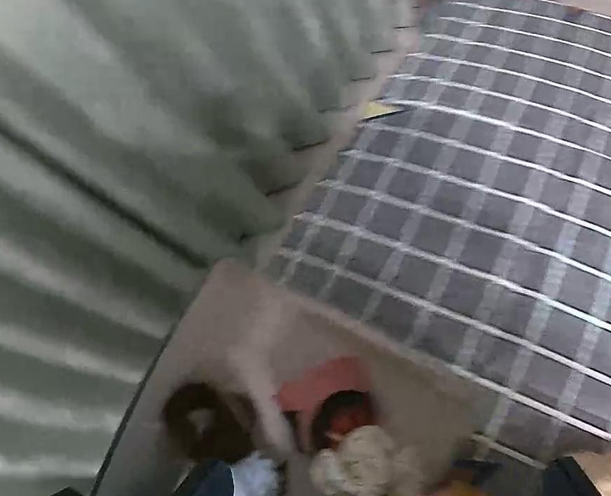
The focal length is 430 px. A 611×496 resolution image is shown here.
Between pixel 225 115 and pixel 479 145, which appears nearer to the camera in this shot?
pixel 479 145

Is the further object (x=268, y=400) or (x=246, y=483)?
(x=268, y=400)

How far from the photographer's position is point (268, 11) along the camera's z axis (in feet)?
2.866

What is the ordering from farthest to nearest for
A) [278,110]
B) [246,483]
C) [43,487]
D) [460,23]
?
[278,110]
[43,487]
[460,23]
[246,483]

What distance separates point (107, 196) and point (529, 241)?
2.272 ft

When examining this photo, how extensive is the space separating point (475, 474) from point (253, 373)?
19.7 centimetres

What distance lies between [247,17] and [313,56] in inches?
10.03

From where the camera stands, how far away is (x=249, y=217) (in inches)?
41.97

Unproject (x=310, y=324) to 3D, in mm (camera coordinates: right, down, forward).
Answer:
(4, 62, 350)

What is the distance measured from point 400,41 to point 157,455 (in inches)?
54.87

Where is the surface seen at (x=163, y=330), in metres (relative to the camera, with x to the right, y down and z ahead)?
(-0.333, 0.176, 0.955)

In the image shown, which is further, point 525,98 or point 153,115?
point 153,115

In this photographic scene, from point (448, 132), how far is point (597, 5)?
141.6cm

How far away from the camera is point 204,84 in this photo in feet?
2.712

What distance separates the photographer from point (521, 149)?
13.85 inches

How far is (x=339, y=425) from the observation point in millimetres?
269

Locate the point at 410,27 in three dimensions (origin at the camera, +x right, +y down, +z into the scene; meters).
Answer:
(0.316, -0.777, 1.334)

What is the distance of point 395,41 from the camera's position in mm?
1303

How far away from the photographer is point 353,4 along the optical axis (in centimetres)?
107.4

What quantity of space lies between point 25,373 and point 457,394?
0.772 meters

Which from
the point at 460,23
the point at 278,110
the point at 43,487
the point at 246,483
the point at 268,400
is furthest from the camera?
the point at 278,110

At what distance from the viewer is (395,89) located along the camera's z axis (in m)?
0.444

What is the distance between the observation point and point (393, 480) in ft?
0.757
